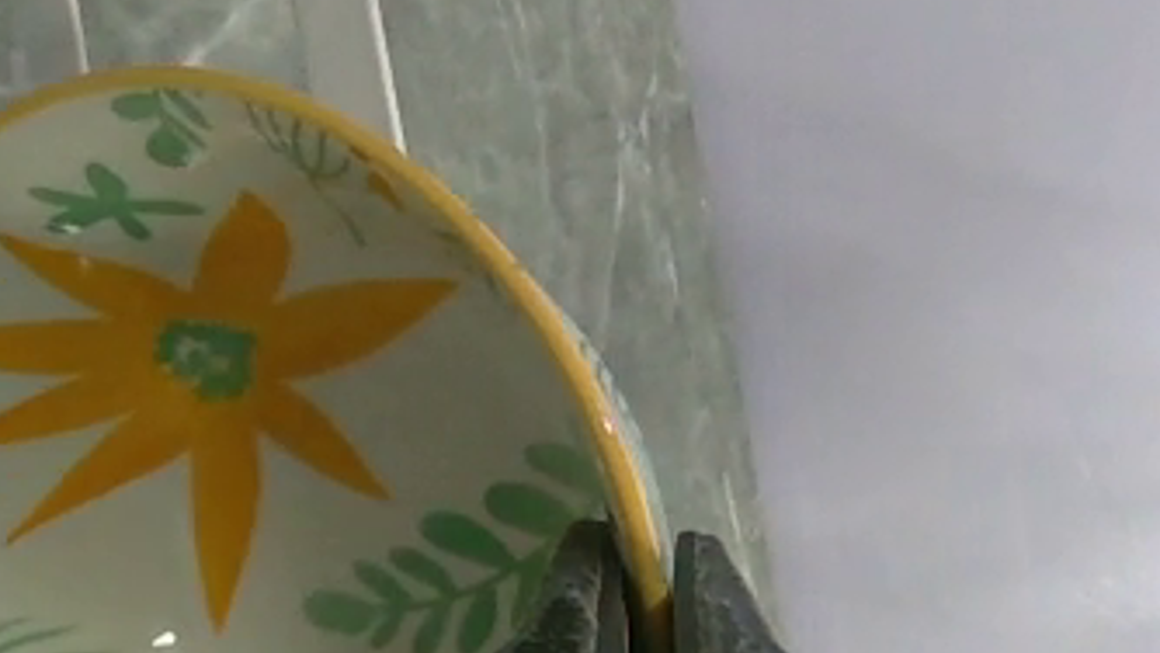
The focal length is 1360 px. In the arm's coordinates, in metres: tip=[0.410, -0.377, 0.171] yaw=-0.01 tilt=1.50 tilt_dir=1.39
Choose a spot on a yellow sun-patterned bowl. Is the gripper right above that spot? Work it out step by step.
Yellow sun-patterned bowl: at (213, 432)
Spot straight below the gripper: (265, 639)
Error right in the picture ≈ -0.012 m
Error up in the picture ≈ 0.024 m
Picture right, in the arm's axes = (cos(yaw), sin(yaw)) = (cos(-0.01), sin(-0.01)) = (1.000, -0.010)
Picture up, in the arm's axes = (-sin(yaw), cos(yaw)) = (0.010, 1.000)
Move = error right × picture right + error up × picture up = -0.012 × (1.000, -0.010) + 0.024 × (0.010, 1.000) = (-0.012, 0.024) m
New position = tip + move = (0.410, -0.377) + (-0.012, 0.024) = (0.398, -0.353) m
Length of the move = √((-0.012)² + 0.024²) = 0.027 m
Lined up (within 0.02 m)? 0.027 ≥ 0.02, so no
